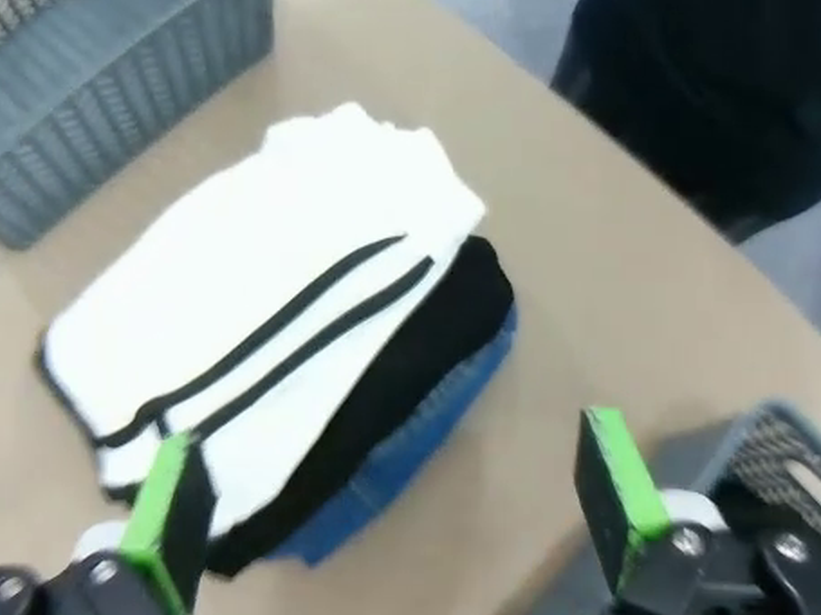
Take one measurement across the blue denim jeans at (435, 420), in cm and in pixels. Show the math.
True size: about 19.0 cm
Endpoints: (302, 558), (512, 341)
Apparent size = sqrt((512 - 302)^2 + (558 - 341)^2) = 302 px
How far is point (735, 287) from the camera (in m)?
0.500
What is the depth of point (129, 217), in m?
0.464
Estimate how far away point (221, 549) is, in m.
0.308
